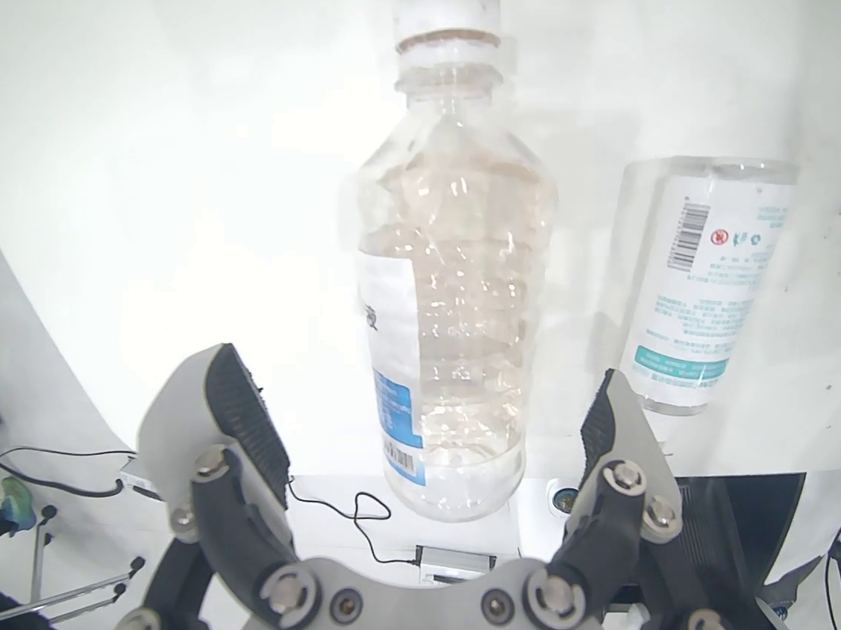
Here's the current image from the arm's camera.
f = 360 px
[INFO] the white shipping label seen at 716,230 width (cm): 4
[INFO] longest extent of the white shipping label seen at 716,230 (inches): 3
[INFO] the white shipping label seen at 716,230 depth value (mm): 108
